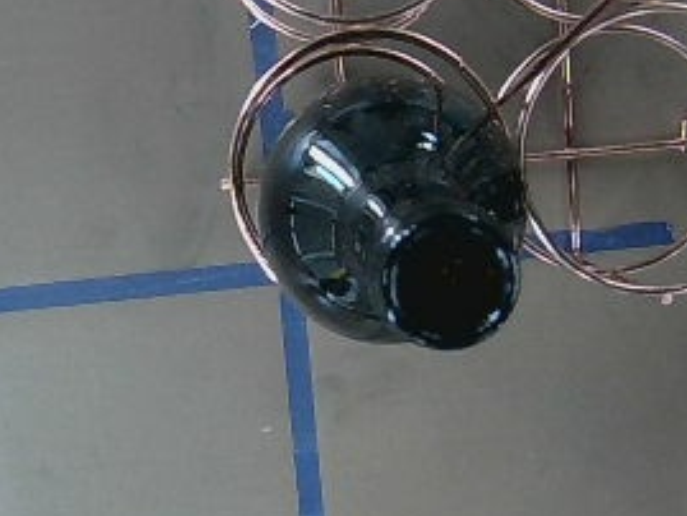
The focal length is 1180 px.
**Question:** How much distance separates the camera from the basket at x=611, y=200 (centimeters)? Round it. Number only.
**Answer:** 47

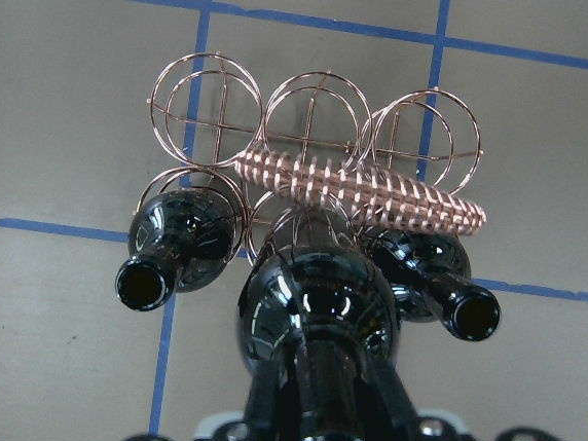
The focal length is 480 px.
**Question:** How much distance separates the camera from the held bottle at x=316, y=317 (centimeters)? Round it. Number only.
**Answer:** 18

